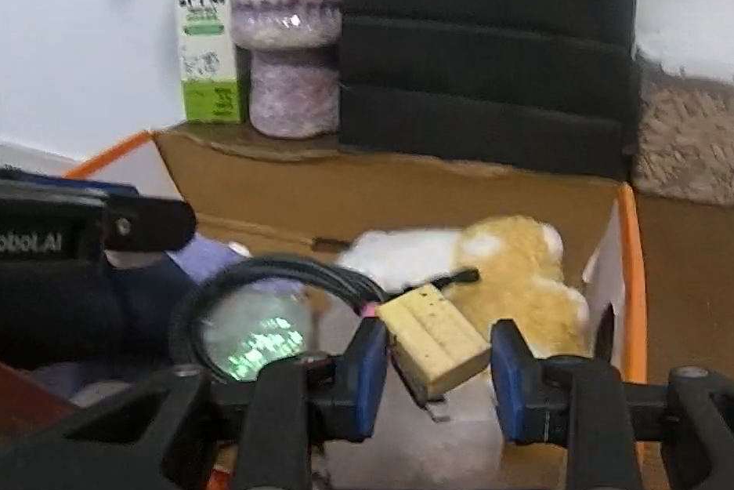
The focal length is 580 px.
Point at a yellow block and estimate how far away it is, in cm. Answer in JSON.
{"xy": [439, 348], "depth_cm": 14.4}
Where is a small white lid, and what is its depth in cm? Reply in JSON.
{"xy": [682, 54], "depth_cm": 41.0}
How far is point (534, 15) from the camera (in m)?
0.441
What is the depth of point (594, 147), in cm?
46.0
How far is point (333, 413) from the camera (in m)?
0.092
